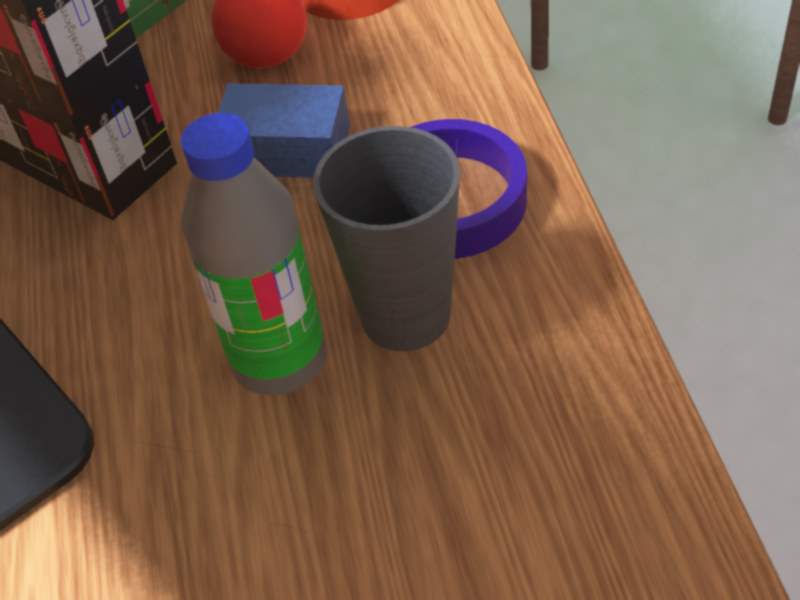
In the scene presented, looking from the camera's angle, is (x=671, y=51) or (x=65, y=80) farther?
(x=671, y=51)

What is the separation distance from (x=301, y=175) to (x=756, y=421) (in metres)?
0.861

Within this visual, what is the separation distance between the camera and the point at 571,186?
684 mm

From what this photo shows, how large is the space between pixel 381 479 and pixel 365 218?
0.452 feet

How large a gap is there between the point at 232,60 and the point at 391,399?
0.313 meters

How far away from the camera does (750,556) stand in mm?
523

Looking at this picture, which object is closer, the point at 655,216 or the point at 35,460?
the point at 35,460

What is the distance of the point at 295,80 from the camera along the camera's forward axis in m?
0.771

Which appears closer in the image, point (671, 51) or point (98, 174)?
point (98, 174)

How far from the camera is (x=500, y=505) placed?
1.809 feet

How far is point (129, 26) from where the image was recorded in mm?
644

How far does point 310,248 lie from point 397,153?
113mm

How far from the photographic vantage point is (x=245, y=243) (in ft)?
1.700

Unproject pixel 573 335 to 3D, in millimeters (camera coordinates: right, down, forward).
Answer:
(93, 19, 613)

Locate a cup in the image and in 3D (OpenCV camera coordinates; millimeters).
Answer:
(400,255), at (0, -21, 544)

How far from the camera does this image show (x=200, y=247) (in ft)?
1.717

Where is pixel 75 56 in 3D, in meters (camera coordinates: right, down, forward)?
(-0.177, -0.133, 0.620)

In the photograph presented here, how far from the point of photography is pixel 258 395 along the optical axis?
607mm
